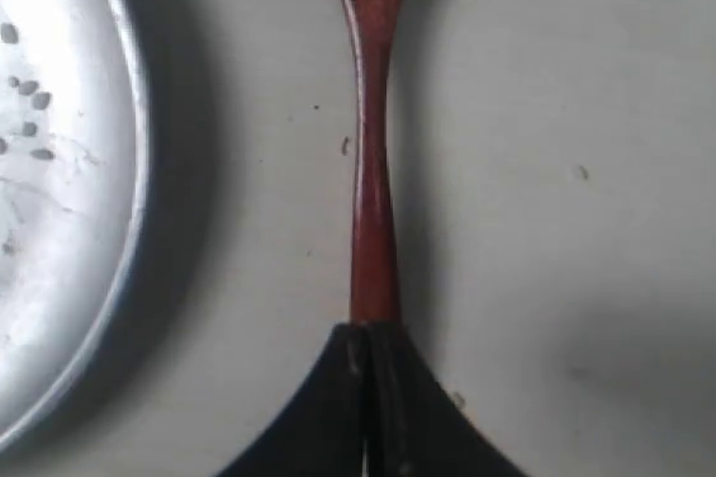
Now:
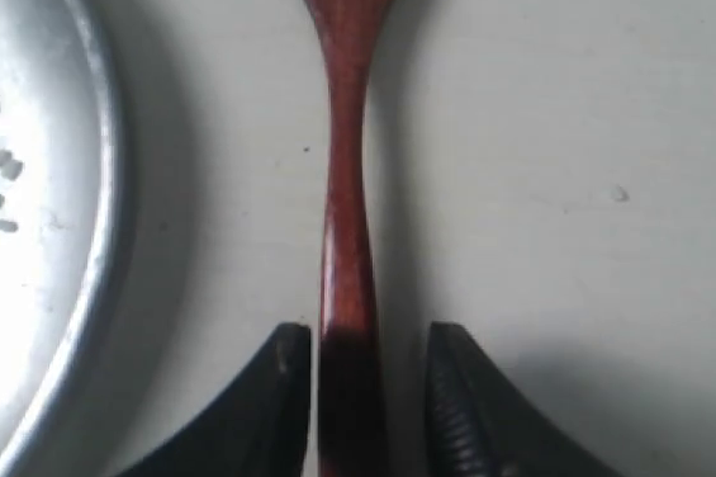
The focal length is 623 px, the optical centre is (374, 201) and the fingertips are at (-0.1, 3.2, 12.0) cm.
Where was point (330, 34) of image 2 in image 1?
[355, 10]
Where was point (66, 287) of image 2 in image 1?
[108, 218]
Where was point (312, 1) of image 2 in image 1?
out of view
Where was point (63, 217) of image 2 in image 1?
[97, 154]
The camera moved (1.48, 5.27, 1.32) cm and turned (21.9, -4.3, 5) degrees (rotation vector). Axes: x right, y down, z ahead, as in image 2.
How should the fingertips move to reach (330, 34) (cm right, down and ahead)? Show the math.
In image 1: (355, 10)
Lens distortion: small
Corrected for the turn = (355, 10) rotated by (-21.9, 4.3, -5) degrees = (396, 254)
Shift in y = 254 − 34 = 220 px
Pixels from centre = 254 − 201 = 53 px
Depth = (focal length × move down − pixels from centre × move ahead) / shift = (623 × 5.27 − 53 × 1.32) / 220 = (3283.21 − 69.96) / 220 = 3213.25 / 220 = 14.6 cm
Right of the camera = (x − centre x) × depth / focal length = (330 − 374) × 14.6 / 623 = -1.0 cm
Down from the camera = (y − centre y) × depth / focal length = (34 − 201) × 14.6 / 623 = -3.9 cm
From the fingertips = (right, down, depth) − fingertips = (-1.0, -3.9, 14.6) − (-0.1, 3.2, 12.0) = (-0.9, -7.1, 2.6) cm
Would closing now pinch that exact spot? no
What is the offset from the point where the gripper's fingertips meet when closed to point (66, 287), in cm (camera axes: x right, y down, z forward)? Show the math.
In image 1: (108, 218)
Lens distortion: small
Corrected for the turn = (108, 218) rotated by (-21.9, 4.3, -5) degrees = (153, 491)
Shift in y = 491 − 287 = 204 px
Pixels from centre = 491 − 201 = 290 px
Depth = (focal length × move down − pixels from centre × move ahead) / shift = (623 × 5.27 − 290 × 1.32) / 204 = (3283.21 − 382.8) / 204 = 2900.41 / 204 = 14.2 cm
Right of the camera = (x − centre x) × depth / focal length = (66 − 374) × 14.2 / 623 = -7.0 cm
Down from the camera = (y − centre y) × depth / focal length = (287 − 201) × 14.2 / 623 = 2.0 cm
From the fingertips = (right, down, depth) − fingertips = (-7.0, 2.0, 14.2) − (-0.1, 3.2, 12.0) = (-6.9, -1.2, 2.2) cm
Would closing now pinch that exact spot? no
